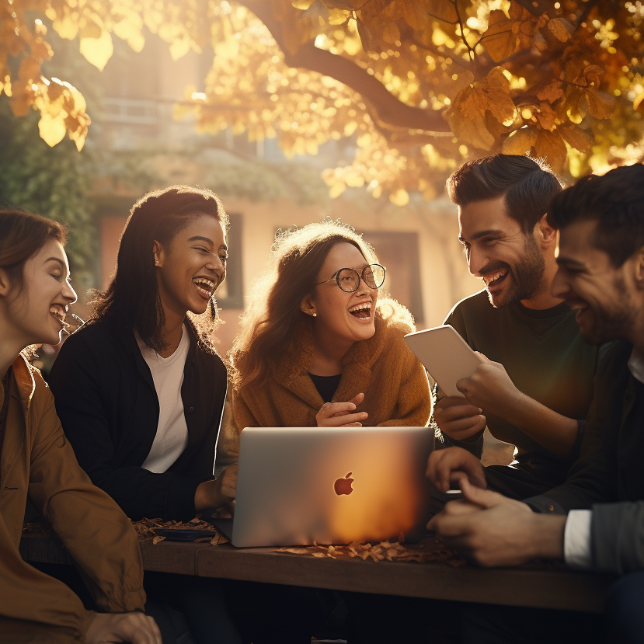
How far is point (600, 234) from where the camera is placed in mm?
1983

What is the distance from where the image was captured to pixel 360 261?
3.68 meters

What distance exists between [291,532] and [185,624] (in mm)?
789

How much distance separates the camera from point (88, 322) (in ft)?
10.5

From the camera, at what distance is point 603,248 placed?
198cm

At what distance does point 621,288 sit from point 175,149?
39.8 ft

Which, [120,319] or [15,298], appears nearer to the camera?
[15,298]

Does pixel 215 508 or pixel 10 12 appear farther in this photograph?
pixel 10 12

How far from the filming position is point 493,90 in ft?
10.6

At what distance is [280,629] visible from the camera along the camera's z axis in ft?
9.40

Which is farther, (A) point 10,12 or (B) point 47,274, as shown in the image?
(A) point 10,12

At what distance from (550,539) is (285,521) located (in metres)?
0.78

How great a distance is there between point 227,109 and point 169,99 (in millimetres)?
7354

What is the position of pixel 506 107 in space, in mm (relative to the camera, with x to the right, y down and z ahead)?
(788, -914, 3231)

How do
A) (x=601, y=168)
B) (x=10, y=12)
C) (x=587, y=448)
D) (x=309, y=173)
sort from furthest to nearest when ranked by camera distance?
(x=309, y=173)
(x=601, y=168)
(x=10, y=12)
(x=587, y=448)

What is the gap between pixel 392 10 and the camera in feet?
11.1

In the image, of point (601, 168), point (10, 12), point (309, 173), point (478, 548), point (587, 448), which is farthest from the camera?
point (309, 173)

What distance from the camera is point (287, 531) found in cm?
225

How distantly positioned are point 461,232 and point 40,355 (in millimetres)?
8342

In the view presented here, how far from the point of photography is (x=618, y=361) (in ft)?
7.32

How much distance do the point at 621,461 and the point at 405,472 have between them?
23.7 inches

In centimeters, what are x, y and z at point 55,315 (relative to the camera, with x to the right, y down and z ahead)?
(-92, -2, 262)

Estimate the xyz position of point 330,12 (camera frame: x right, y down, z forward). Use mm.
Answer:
(38, -1374, 3343)
